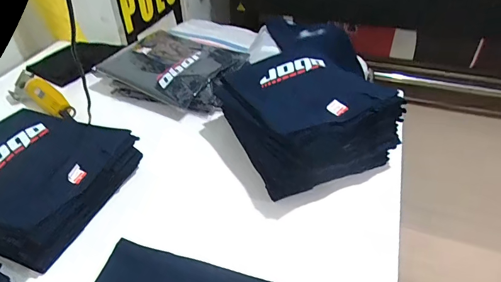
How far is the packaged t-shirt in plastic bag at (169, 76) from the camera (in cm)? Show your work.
Edge pixels: (92, 68), (220, 104)
Physical size ≈ 40.1 cm
Size in pixels = sqrt((220 - 92)^2 + (104 - 68)^2) = 133 px
Focal length ≈ 370 px
Depth = focal length * physical size / size in pixels = 370 * 40.1 / 133 = 111.6 cm
